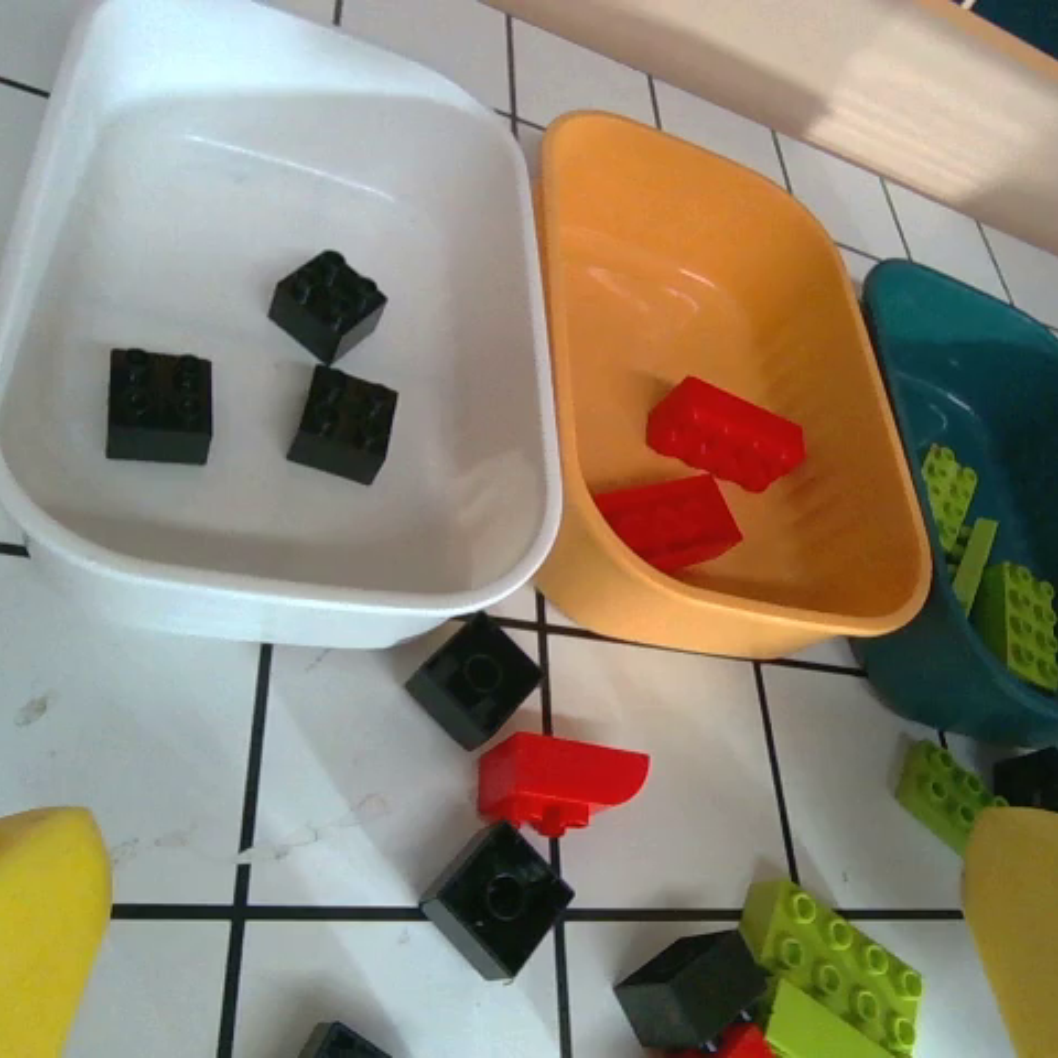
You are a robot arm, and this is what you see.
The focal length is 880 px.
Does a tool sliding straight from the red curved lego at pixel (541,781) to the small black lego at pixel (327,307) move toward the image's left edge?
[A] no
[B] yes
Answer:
B
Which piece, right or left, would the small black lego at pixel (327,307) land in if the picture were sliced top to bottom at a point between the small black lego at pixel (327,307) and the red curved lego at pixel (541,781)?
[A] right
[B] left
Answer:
B
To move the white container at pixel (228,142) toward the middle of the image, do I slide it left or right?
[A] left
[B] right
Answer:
B
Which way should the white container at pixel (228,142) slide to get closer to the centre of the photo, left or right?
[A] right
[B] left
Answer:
A
